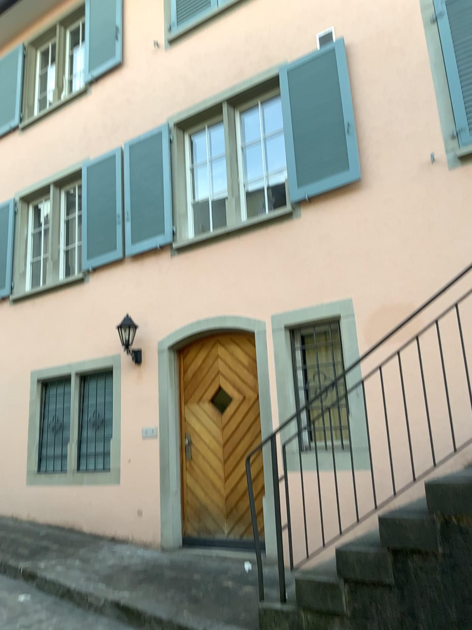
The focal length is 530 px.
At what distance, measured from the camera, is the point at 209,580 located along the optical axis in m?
4.10

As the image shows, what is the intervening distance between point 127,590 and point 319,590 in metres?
1.65

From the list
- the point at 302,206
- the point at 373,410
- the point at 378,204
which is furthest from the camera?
the point at 302,206

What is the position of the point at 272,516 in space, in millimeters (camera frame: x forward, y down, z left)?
(3393, 1310, -231)

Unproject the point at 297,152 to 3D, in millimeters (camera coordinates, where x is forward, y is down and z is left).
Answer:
(4902, -1493, -563)

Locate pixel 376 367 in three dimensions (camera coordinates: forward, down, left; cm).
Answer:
(430, 44, -114)

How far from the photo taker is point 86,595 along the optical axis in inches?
155

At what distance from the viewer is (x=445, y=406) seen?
12.9ft

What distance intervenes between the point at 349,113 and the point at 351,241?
119cm

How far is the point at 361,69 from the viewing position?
473 centimetres

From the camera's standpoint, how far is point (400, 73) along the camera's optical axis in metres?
4.55

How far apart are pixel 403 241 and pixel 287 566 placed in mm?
2638

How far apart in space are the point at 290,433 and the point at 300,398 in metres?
0.33

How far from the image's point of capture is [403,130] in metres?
4.50

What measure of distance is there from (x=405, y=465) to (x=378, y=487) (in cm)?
28

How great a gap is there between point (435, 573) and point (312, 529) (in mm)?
1674

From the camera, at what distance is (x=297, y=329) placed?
16.1 feet

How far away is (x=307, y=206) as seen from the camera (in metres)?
4.89

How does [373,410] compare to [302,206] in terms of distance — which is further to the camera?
[302,206]

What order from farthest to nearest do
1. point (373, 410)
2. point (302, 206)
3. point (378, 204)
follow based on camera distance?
1. point (302, 206)
2. point (378, 204)
3. point (373, 410)

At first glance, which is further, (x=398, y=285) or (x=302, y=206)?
(x=302, y=206)

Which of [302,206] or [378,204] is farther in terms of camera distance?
[302,206]

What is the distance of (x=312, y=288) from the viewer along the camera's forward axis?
475 cm
